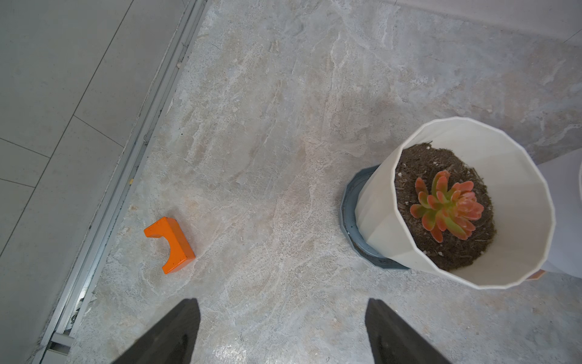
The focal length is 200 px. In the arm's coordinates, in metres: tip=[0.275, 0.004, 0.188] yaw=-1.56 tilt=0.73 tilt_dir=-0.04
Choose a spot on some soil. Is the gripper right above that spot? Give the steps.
Soil: pixel (423, 161)
Going straight down, the gripper lands at: (277, 269)
Gap right in the picture ≈ 0.159 m
Gap up in the picture ≈ 0.111 m
Picture right, in the arm's axes = (cos(yaw), sin(yaw)) = (cos(-1.56), sin(-1.56)) = (0.011, -1.000)
Picture up, in the arm's axes = (-sin(yaw), cos(yaw)) = (1.000, 0.011)
Move = gap right × picture right + gap up × picture up = 0.159 × (0.011, -1.000) + 0.111 × (1.000, 0.011) = (0.113, -0.158) m
Target = tip + move = (0.275, 0.004) + (0.113, -0.158) = (0.388, -0.154) m
Distance to move = √(0.113² + (-0.158)²) = 0.194 m
Lined up (within 0.02 m)? 0.194 ≥ 0.02, so no
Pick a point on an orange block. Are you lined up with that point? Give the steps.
Orange block: pixel (164, 228)
Going straight down, the gripper lands at: (277, 269)
Gap right in the picture ≈ -0.142 m
Gap up in the picture ≈ 0.050 m
Picture right, in the arm's axes = (cos(yaw), sin(yaw)) = (cos(-1.56), sin(-1.56)) = (0.011, -1.000)
Picture up, in the arm's axes = (-sin(yaw), cos(yaw)) = (1.000, 0.011)
Move = gap right × picture right + gap up × picture up = -0.142 × (0.011, -1.000) + 0.050 × (1.000, 0.011) = (0.048, 0.143) m
Target = tip + move = (0.275, 0.004) + (0.048, 0.143) = (0.323, 0.147) m
Distance to move = √(0.048² + 0.143²) = 0.151 m
Lined up (within 0.02 m)? 0.151 ≥ 0.02, so no
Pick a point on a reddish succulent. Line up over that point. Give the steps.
Reddish succulent: pixel (447, 209)
Going straight down, the gripper lands at: (277, 269)
Gap right in the picture ≈ 0.161 m
Gap up in the picture ≈ 0.058 m
Picture right, in the arm's axes = (cos(yaw), sin(yaw)) = (cos(-1.56), sin(-1.56)) = (0.011, -1.000)
Picture up, in the arm's axes = (-sin(yaw), cos(yaw)) = (1.000, 0.011)
Move = gap right × picture right + gap up × picture up = 0.161 × (0.011, -1.000) + 0.058 × (1.000, 0.011) = (0.060, -0.160) m
Target = tip + move = (0.275, 0.004) + (0.060, -0.160) = (0.335, -0.156) m
Distance to move = √(0.060² + (-0.160)²) = 0.171 m
Lined up before the move (within 0.02 m)? 0.171 ≥ 0.02, so no
